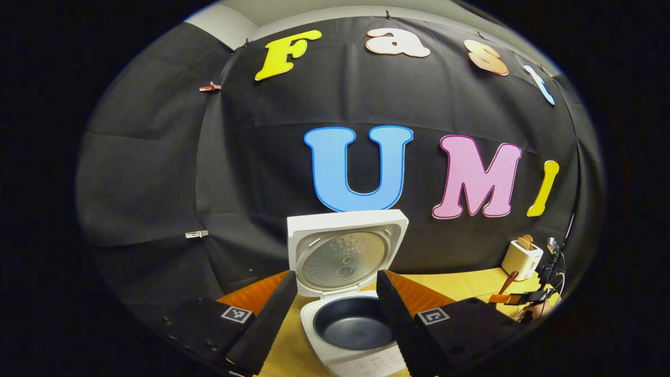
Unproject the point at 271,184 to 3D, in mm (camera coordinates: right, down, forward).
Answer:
(-241, -17, 646)

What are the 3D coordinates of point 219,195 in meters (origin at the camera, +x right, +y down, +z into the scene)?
(-0.490, 0.030, 0.636)

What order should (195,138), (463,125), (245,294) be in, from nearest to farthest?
(245,294)
(463,125)
(195,138)

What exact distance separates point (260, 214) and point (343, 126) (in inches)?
20.03

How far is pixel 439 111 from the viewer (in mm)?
443

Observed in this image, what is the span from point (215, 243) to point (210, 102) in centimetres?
72.4

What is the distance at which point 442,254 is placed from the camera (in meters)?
0.553

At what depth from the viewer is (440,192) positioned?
49.5cm

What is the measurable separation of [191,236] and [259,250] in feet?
1.047

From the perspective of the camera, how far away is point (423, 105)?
454mm

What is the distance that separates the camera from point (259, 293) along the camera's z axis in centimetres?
9.7

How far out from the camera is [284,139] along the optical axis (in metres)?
0.590

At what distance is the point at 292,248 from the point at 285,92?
605 mm

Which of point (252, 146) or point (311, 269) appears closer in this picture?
point (311, 269)

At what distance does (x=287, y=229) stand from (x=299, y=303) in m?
0.431

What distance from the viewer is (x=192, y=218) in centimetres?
53.1

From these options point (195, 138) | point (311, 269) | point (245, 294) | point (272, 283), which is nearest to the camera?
point (245, 294)

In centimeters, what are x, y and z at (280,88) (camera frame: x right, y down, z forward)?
(-21.2, -43.8, 55.8)

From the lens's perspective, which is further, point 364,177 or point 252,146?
point 252,146

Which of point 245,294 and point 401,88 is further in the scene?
point 401,88

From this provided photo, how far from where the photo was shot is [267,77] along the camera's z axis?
0.562 metres

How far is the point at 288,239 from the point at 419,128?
0.495 meters

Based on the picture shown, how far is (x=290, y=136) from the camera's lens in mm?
582
